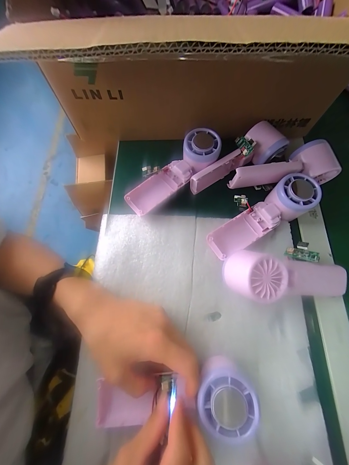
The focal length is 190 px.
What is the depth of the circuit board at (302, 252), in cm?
25.7
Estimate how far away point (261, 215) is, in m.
0.257
